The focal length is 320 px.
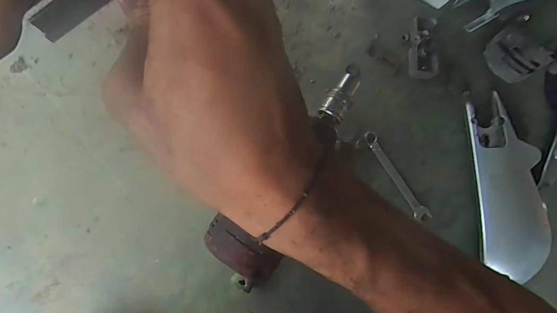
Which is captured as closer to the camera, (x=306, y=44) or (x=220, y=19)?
(x=220, y=19)

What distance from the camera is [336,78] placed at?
0.498m

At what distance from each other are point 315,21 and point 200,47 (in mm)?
442

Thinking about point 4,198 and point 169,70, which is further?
point 4,198

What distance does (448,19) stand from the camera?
514mm

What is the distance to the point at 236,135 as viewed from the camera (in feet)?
0.376

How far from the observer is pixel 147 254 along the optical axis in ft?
1.437

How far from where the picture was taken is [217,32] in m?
0.105

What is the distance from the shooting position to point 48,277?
1.370ft

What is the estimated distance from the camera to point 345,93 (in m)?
0.260

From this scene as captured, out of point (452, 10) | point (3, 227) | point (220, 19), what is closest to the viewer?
point (220, 19)

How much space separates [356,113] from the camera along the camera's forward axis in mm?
492

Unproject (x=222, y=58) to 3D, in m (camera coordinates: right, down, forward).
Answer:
(-0.019, -0.033, 0.107)

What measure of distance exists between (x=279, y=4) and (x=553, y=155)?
20.34 inches

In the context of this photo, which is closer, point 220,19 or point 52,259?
point 220,19

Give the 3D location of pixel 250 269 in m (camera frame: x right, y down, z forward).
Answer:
(-0.020, 0.078, 0.220)

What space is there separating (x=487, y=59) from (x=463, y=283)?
49.7 centimetres

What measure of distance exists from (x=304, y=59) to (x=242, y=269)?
363 millimetres

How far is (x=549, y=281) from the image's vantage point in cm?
62.1

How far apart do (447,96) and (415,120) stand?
0.231 ft

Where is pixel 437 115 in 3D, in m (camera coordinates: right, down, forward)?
(0.258, -0.066, 0.515)

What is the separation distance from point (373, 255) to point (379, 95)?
407 mm

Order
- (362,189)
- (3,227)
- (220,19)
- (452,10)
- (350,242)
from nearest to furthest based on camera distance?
1. (220,19)
2. (350,242)
3. (362,189)
4. (3,227)
5. (452,10)
